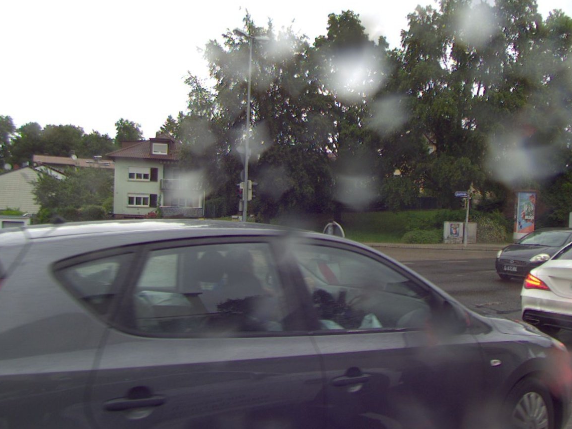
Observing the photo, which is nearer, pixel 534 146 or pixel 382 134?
pixel 382 134

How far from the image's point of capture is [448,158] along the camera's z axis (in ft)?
107

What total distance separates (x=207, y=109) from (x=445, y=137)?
16.7 metres

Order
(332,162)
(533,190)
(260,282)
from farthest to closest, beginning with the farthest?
(332,162)
(533,190)
(260,282)

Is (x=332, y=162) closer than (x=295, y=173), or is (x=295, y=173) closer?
(x=295, y=173)

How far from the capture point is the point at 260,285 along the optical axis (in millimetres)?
3604

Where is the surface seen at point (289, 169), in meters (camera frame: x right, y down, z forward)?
(0.21, -3.23, 36.43)

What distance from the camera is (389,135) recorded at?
35396 millimetres

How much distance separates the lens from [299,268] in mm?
3801

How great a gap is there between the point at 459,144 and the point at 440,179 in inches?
129

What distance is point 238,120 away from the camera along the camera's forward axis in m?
35.3

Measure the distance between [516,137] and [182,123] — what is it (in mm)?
21677

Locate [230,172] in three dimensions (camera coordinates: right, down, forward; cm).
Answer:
(-393, -282, 3469)

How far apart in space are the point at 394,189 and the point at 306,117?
9237 mm

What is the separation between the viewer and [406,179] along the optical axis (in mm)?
33564

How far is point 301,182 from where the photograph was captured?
119 feet

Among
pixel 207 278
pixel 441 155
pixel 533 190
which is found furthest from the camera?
pixel 533 190

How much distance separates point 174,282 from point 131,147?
51575mm

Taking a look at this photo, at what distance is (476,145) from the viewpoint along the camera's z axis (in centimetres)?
3273

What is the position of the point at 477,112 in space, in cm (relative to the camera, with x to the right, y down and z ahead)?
(1227, -627, 3195)

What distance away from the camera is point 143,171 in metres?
53.1

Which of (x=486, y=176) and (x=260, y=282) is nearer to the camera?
(x=260, y=282)

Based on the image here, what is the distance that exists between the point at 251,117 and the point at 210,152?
16.3 ft
